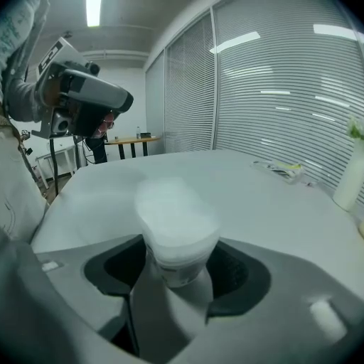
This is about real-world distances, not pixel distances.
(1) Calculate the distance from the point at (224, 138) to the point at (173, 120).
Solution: roughly 95.7cm
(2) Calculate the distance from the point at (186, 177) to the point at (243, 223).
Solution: roughly 18.3cm
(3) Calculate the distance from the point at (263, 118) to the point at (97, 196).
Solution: roughly 97.6cm
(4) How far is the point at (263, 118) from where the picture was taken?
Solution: roughly 58.8cm
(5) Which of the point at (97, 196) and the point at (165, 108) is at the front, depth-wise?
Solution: the point at (97, 196)
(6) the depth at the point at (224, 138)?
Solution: roughly 91.9cm
